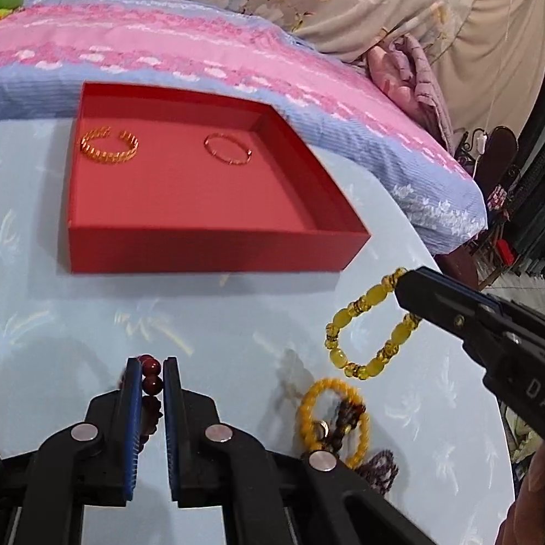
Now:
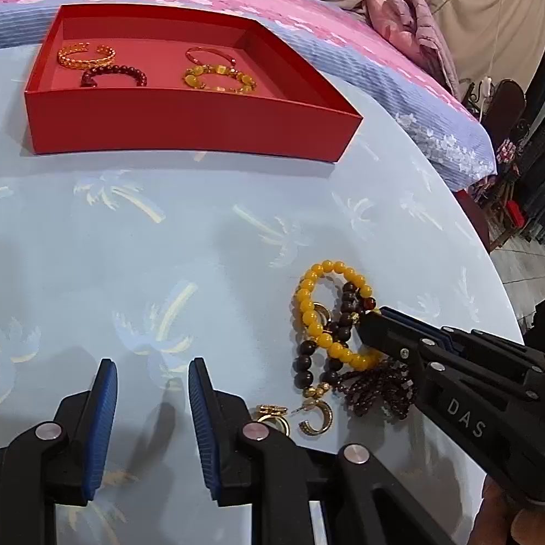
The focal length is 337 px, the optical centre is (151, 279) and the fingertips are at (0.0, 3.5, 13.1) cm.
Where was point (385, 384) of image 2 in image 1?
[367, 477]
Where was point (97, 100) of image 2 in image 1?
[137, 235]
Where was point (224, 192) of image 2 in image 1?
[245, 320]
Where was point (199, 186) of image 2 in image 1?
[223, 314]
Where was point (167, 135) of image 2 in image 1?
[196, 262]
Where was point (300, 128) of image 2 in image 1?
[315, 250]
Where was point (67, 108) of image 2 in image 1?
[107, 240]
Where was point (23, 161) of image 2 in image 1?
[60, 281]
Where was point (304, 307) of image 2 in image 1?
[304, 420]
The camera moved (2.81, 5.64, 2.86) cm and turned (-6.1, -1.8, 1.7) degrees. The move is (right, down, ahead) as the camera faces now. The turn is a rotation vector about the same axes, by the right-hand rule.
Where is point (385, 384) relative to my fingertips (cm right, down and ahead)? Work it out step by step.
In image 1: (367, 477)
Lens distortion: too large to triangulate
Depth by eye ≈ 14.3 cm
Right of the camera ≈ 12.6 cm
Down from the camera ≈ 5.6 cm
Offset = (right, down, depth) − fingertips = (12.6, 5.6, 14.3) − (0.0, 3.5, 13.1) = (12.6, 2.1, 1.2) cm
Between the fingers? no
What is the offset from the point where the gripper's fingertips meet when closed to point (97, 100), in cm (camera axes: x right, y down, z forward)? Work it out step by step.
In image 1: (137, 235)
Lens distortion: too large to triangulate
Depth by eye ≈ 17.6 cm
Right of the camera ≈ -3.2 cm
Down from the camera ≈ -10.5 cm
Offset = (right, down, depth) − fingertips = (-3.2, -10.5, 17.6) − (0.0, 3.5, 13.1) = (-3.2, -14.0, 4.5) cm
Between the fingers? no
